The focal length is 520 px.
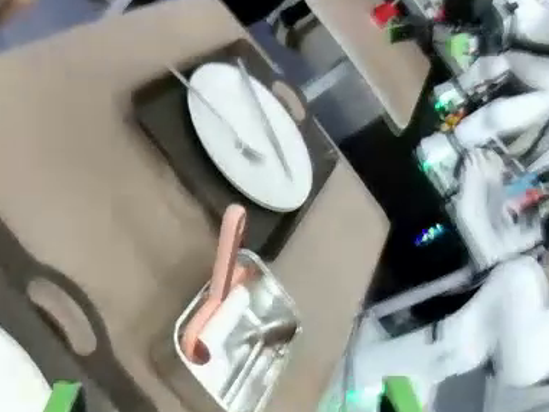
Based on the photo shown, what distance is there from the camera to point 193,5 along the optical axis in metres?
0.895

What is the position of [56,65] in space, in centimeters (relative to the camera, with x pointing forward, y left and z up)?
(58.0, 25.8, 17.4)

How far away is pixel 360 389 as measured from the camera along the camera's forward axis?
0.972m

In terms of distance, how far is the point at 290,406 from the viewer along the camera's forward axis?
0.612 meters

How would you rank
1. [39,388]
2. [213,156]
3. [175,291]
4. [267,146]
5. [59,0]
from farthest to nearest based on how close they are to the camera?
[59,0]
[267,146]
[213,156]
[175,291]
[39,388]

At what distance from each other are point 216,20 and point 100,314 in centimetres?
66.5

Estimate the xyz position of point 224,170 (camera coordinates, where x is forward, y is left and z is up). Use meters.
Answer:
(0.703, 0.067, 0.048)

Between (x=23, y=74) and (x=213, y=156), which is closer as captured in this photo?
(x=23, y=74)

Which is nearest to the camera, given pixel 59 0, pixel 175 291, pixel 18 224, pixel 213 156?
pixel 18 224

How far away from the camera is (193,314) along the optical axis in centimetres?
50.1

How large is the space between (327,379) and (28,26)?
1.698 m

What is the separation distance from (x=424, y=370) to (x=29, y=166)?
78.2 cm

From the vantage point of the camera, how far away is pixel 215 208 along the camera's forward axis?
67.5 cm

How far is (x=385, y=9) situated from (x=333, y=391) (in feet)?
6.418

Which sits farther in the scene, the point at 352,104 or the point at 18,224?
the point at 352,104

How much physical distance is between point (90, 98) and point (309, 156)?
0.438 meters

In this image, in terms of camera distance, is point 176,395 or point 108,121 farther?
point 108,121

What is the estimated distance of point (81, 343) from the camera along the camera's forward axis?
17.49 inches

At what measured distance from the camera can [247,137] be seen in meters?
0.811

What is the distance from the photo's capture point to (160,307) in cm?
53.6

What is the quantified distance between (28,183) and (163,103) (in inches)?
10.41

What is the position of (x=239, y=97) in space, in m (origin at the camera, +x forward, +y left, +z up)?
(0.841, 0.054, 0.178)

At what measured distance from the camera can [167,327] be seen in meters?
0.531
